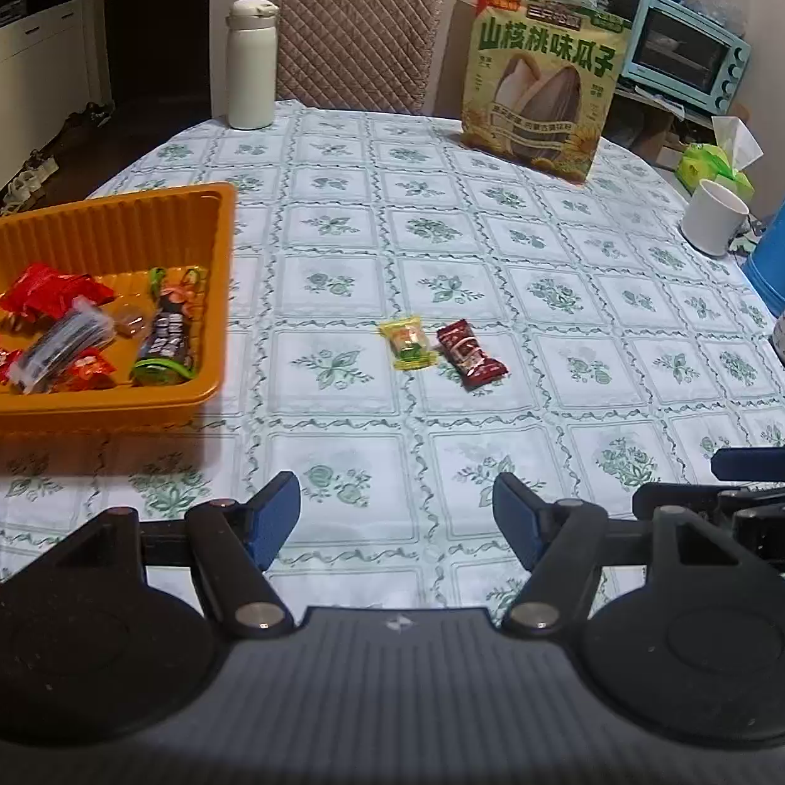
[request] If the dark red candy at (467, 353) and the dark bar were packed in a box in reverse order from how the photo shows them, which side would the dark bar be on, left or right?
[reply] Right
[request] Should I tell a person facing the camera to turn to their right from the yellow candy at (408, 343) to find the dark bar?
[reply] Yes
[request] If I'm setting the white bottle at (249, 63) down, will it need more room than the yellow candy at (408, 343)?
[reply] Yes
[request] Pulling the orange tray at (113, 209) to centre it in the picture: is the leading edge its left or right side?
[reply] Right
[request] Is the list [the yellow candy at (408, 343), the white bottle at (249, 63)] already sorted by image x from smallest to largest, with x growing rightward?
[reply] No
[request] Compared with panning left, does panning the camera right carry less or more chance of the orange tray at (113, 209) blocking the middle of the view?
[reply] Less
